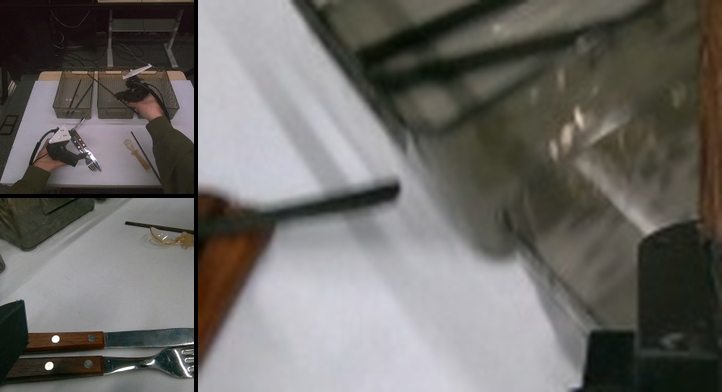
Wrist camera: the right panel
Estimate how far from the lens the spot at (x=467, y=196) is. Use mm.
About 237 millimeters.

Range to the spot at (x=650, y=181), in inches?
8.9 inches from the camera.

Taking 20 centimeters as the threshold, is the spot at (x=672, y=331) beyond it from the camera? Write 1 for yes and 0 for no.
0

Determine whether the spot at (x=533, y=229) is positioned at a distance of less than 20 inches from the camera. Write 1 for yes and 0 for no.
1

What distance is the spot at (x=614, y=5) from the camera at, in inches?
12.5 inches or so.

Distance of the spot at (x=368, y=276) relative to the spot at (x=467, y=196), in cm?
roughly 6.3 centimeters

